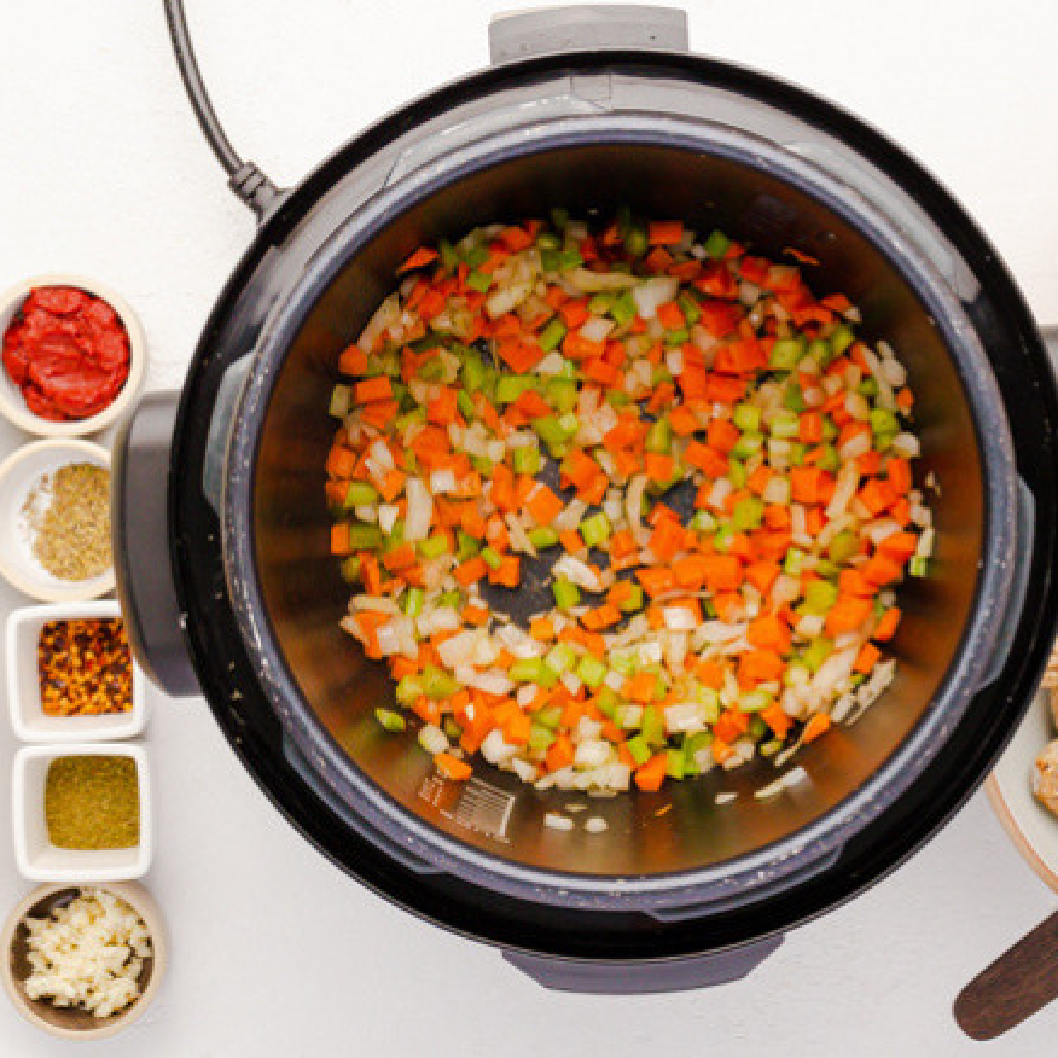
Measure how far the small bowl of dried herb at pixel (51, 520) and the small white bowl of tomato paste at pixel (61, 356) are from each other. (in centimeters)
approx. 6.4 cm
